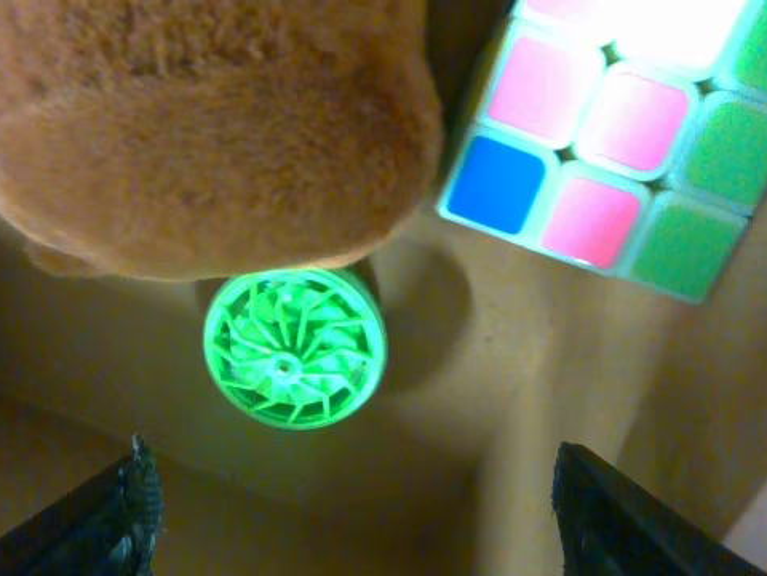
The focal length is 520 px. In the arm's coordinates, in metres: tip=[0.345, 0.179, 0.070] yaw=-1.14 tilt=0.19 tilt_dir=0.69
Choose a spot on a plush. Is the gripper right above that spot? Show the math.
Plush: at (197, 138)
Spot straight below the gripper: (353, 365)
Offset right in the picture ≈ -0.027 m
Offset up in the picture ≈ 0.060 m
Picture right, in the arm's axes = (cos(yaw), sin(yaw)) = (cos(-1.14), sin(-1.14)) = (0.418, -0.909)
Picture up, in the arm's axes = (-sin(yaw), cos(yaw)) = (0.909, 0.418)
Move = offset right * picture right + offset up * picture up = -0.027 * (0.418, -0.909) + 0.060 * (0.909, 0.418) = (0.043, 0.050) m
New position = tip + move = (0.345, 0.179) + (0.043, 0.050) = (0.388, 0.229) m
Length of the move = sqrt(0.043^2 + 0.050^2) = 0.066 m
Lined up (within 0.02 m)? 0.066 >= 0.02, so no
